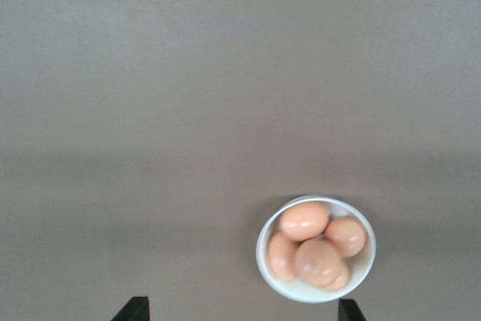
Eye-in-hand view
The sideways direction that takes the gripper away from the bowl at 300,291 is left.
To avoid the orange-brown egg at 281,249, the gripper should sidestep left.
